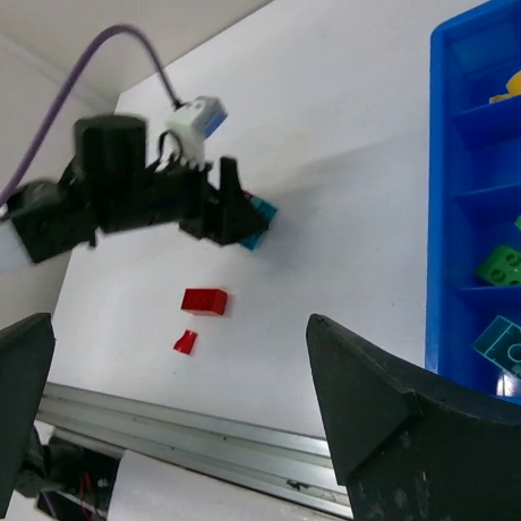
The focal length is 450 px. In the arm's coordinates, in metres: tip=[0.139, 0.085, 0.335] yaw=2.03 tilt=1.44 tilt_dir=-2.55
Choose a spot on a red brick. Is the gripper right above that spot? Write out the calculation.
Red brick: at (203, 300)
Where the gripper would land: (477, 436)
Error right in the picture ≈ -0.270 m
Error up in the picture ≈ 0.199 m
Picture right, in the arm's axes = (cos(yaw), sin(yaw)) = (cos(2.03), sin(2.03)) = (-0.443, 0.896)
Picture up, in the arm's axes = (-sin(yaw), cos(yaw)) = (-0.896, -0.443)
Move = error right × picture right + error up × picture up = -0.270 × (-0.443, 0.896) + 0.199 × (-0.896, -0.443) = (-0.059, -0.330) m
Target = tip + move = (0.139, 0.085) + (-0.059, -0.330) = (0.080, -0.245) m
Length of the move = √((-0.059)² + (-0.330)²) = 0.335 m
Lined up (within 0.02 m)? 0.335 ≥ 0.02, so no
